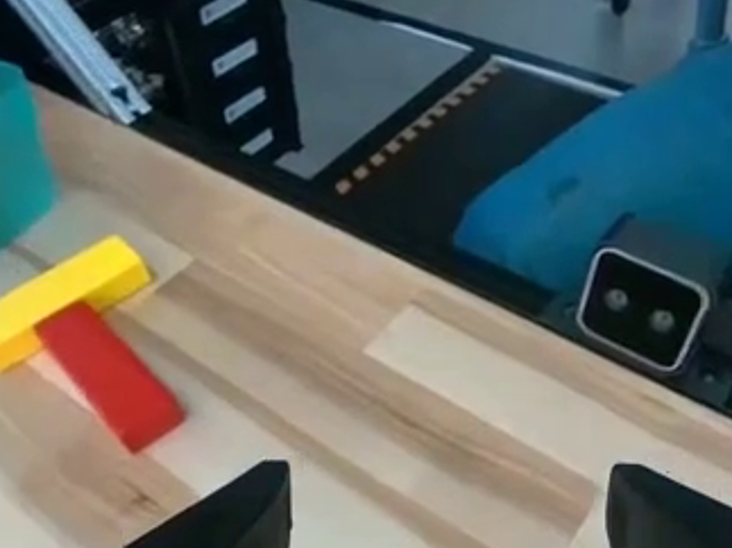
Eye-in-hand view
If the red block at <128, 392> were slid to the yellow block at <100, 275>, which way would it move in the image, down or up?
up
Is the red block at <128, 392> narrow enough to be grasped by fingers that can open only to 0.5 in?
nope
